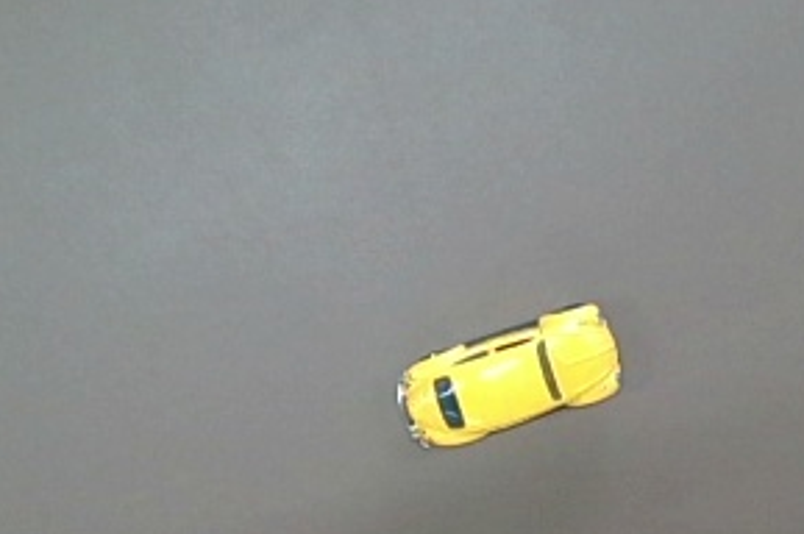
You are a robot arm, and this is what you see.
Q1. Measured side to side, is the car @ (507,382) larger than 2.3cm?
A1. yes

